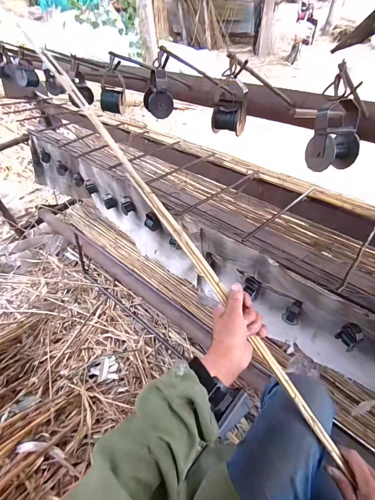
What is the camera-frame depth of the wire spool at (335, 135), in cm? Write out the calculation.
Opposite edges: (340, 99), (340, 169)
Actual size parallel to the image plane ≈ 8.9 cm
Size in the image = 169 - 99 = 70 px
Focal length ≈ 260 px
Depth = focal length · actual size / size in the image = 260 · 8.9 / 70 = 33.1 cm
